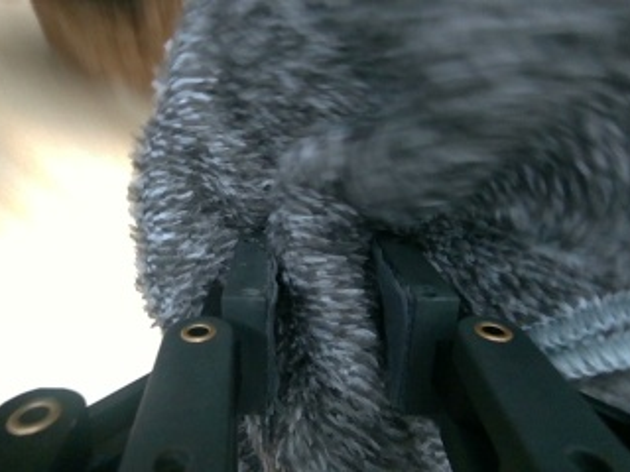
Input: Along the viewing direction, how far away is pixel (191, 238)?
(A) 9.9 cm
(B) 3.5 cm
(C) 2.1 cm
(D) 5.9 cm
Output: (A) 9.9 cm
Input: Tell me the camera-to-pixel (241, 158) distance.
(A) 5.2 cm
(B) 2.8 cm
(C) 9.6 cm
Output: (C) 9.6 cm
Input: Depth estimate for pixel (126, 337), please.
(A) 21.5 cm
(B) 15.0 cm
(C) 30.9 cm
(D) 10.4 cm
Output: (B) 15.0 cm
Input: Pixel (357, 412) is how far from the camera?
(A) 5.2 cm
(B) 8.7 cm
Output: (B) 8.7 cm
